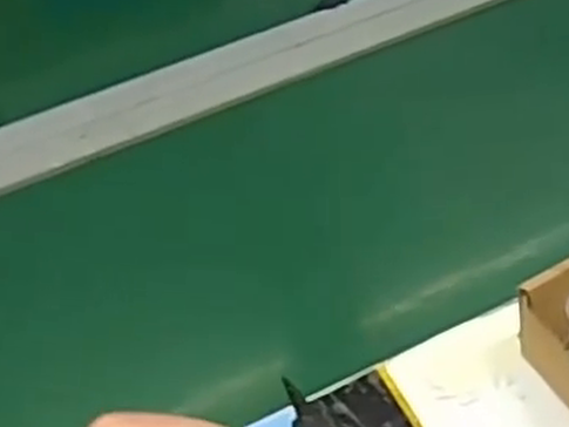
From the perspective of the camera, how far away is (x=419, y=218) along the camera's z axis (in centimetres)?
107.9

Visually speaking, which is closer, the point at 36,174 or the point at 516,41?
the point at 36,174

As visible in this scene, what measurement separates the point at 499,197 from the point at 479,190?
26 mm

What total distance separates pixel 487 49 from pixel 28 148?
0.493 metres

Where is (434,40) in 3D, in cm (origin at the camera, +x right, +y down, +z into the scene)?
(16.3, -18.6, 97.5)

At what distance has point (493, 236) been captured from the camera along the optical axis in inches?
42.92

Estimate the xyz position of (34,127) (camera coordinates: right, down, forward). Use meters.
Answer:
(-0.205, -0.072, 0.777)

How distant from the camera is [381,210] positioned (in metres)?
1.072

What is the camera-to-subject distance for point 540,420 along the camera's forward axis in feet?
1.724

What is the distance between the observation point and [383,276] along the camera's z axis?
108.8 cm

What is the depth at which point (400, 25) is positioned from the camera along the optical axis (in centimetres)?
87.4

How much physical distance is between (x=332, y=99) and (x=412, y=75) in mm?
92

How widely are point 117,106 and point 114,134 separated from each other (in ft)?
0.080

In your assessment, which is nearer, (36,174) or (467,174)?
(36,174)

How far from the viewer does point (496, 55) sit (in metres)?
0.985

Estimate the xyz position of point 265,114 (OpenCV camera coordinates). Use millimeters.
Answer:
(-19, -109, 1011)

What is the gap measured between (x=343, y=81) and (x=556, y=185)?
283mm

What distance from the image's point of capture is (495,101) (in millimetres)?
1018

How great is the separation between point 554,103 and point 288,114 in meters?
0.298

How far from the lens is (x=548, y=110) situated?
3.351 ft

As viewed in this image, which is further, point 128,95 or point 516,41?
point 516,41
